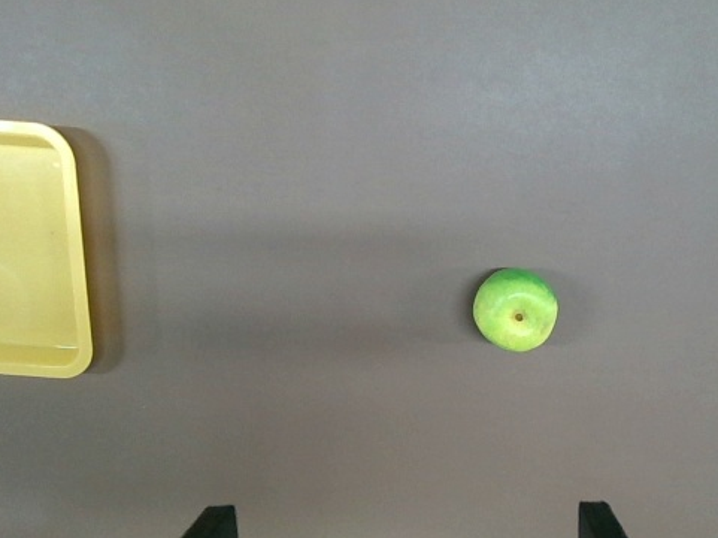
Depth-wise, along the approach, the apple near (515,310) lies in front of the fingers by 0.39 metres.
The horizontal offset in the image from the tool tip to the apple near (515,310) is 0.08 metres right.
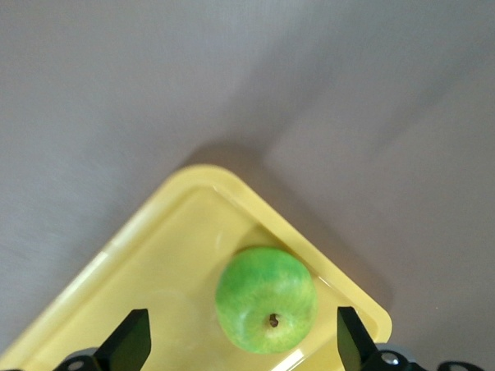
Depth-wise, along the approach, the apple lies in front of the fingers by 0.06 metres.
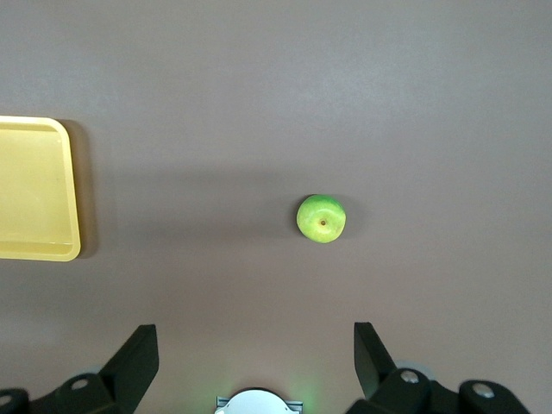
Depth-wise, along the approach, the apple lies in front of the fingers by 0.39 metres.
